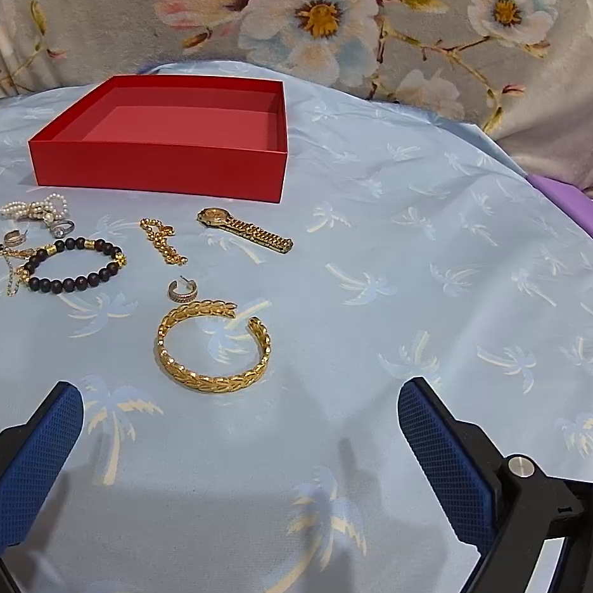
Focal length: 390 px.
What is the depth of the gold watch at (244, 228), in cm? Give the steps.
True size ≈ 8.0 cm
Edges: (199, 212), (293, 246)
Size in pixels = √((293 − 199)² + (246 − 212)²) = 100 px
Distance = focal length × true size ÷ size in pixels = 390 × 8.0 ÷ 100 = 31.2 cm
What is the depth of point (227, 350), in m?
0.20
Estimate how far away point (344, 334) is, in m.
0.22
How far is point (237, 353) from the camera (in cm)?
20.3
